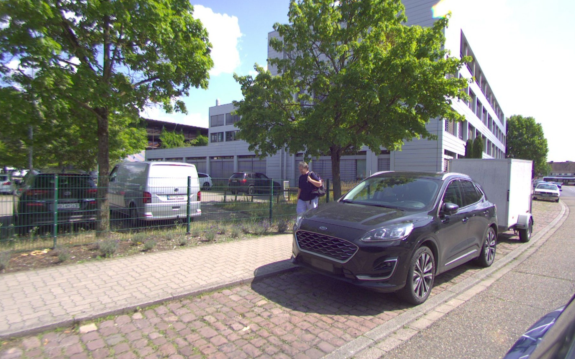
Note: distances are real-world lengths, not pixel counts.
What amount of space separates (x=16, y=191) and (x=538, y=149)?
264 ft

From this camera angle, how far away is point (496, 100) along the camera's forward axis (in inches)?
1979

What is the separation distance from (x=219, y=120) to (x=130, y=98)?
58.5m

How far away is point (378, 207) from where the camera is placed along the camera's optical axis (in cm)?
450

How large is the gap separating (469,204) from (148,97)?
6.89 m

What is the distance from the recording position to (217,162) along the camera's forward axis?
1464 inches

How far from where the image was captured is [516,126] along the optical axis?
67.6 metres

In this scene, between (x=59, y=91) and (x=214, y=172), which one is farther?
(x=214, y=172)

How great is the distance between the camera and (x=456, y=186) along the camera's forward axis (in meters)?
5.35

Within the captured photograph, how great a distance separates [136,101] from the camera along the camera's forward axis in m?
9.86

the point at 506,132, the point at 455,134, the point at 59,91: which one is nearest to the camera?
the point at 59,91

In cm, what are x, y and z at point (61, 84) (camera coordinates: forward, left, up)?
(557, 406, 165)

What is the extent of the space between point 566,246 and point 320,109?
7.52 meters

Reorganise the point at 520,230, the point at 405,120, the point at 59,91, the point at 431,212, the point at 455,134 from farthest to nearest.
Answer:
the point at 455,134 > the point at 405,120 > the point at 520,230 > the point at 59,91 > the point at 431,212

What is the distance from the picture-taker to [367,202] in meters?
5.04

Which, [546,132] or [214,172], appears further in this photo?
[546,132]

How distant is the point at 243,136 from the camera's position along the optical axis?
45.1 feet

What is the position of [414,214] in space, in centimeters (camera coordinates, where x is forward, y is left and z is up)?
(433, -168, -45)

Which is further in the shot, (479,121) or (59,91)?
(479,121)

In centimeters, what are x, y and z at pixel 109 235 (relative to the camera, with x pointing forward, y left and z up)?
(745, 424, -127)

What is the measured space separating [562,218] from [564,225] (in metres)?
2.81

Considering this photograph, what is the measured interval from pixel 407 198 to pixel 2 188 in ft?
22.4

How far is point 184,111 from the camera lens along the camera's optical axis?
9606mm
